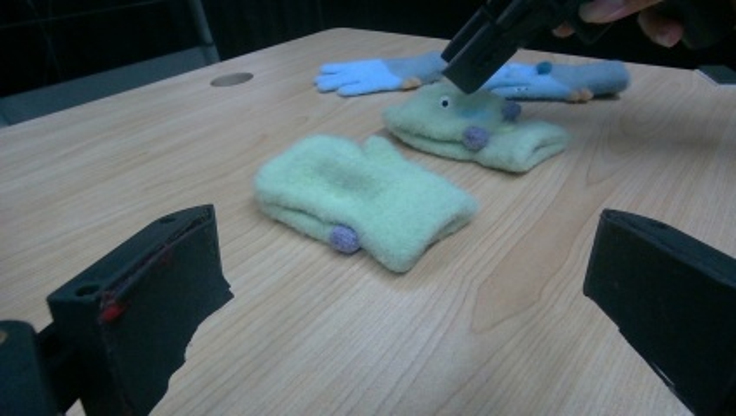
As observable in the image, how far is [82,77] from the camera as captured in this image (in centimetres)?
132.1

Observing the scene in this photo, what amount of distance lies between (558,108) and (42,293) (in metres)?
0.36

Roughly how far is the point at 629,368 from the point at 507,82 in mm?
263

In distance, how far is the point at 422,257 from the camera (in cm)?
18.3

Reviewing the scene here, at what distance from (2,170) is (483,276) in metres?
0.37

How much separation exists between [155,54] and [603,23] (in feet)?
5.46

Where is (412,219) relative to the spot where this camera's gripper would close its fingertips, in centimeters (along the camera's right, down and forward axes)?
(1.1, -0.2, 6.5)

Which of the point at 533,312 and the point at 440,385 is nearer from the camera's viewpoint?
the point at 440,385

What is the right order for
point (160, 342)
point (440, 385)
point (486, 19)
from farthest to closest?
point (486, 19)
point (440, 385)
point (160, 342)

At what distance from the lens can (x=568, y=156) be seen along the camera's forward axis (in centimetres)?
24.6

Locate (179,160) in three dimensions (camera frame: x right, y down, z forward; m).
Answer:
(-0.143, -0.037, 0.286)

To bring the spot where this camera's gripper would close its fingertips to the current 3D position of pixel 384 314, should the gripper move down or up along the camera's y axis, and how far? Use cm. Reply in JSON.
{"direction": "down", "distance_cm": 3.7}

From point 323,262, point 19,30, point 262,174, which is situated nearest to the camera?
point 323,262

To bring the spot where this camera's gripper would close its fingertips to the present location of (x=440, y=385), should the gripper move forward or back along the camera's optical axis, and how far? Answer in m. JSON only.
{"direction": "forward", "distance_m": 0.019}

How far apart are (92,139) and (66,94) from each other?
4.304 feet

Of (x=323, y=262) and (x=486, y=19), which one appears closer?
(x=323, y=262)

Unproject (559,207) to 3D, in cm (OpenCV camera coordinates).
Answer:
(10.5, -0.1, 20.6)

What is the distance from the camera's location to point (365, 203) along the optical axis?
0.19 metres

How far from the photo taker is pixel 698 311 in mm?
65

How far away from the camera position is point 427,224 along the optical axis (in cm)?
17.5

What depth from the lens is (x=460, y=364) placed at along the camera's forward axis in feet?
0.45

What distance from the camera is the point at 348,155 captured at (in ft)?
0.73

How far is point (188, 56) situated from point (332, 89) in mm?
1453

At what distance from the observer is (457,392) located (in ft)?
0.42

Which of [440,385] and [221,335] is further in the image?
[221,335]

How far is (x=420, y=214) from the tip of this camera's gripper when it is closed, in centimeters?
6.9

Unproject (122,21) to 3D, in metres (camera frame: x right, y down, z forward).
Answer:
(-0.892, -0.679, 1.355)
